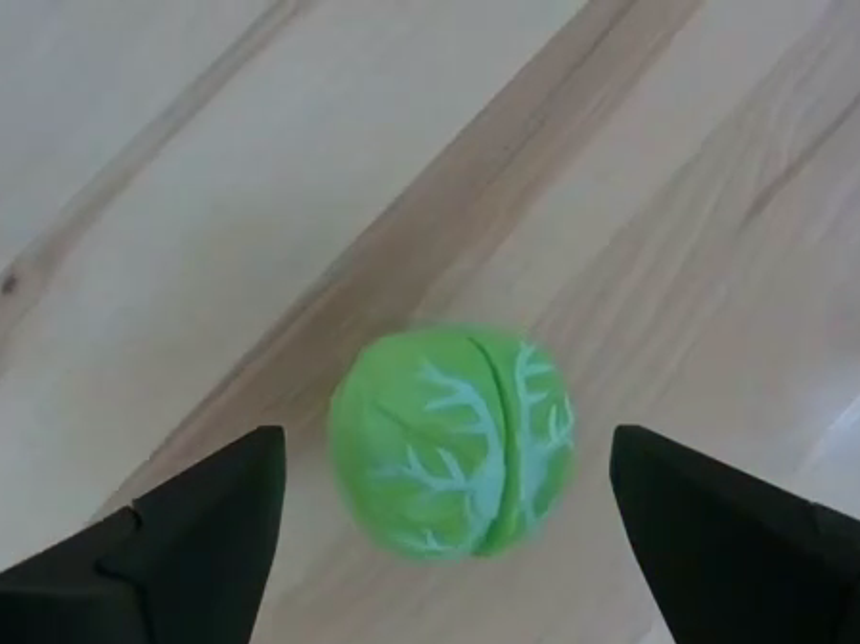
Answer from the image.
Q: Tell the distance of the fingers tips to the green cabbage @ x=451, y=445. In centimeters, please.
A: It measures 0.3 cm.
